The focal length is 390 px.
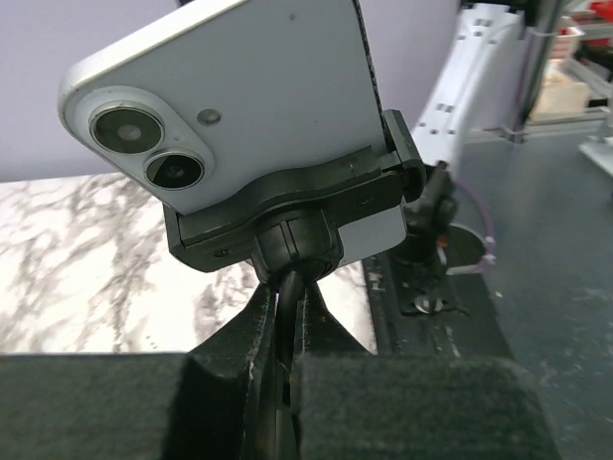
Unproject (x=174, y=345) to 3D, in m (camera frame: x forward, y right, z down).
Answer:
(0.463, -0.158, 0.138)

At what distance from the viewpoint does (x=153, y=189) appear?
0.108m

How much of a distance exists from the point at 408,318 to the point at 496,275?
13.4 centimetres

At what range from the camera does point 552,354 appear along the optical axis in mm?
415

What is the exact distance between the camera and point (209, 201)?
11.9 cm

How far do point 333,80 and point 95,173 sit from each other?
32.18 inches

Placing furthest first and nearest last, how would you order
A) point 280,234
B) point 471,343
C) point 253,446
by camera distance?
point 471,343, point 280,234, point 253,446

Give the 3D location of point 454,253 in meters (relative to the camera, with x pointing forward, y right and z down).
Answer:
(0.533, 0.204, 0.033)

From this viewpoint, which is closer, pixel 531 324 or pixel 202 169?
pixel 202 169

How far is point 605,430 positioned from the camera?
357 millimetres

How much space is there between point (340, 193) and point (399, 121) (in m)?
0.030

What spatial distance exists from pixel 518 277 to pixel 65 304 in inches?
23.59

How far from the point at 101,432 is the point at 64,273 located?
0.635 metres

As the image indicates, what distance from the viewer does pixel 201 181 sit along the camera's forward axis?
0.361 ft

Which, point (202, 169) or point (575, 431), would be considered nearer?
point (202, 169)

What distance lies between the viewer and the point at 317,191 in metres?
0.113

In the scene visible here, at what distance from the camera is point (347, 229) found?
137 mm

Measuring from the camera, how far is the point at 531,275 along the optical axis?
49.3 centimetres

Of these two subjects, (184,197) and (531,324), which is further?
(531,324)

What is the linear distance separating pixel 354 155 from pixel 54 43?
2.312 feet

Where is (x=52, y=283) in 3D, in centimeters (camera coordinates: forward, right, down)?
(55.2, -36.3, 7.7)

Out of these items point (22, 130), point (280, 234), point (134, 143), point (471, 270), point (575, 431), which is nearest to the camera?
point (134, 143)

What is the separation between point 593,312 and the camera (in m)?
0.447
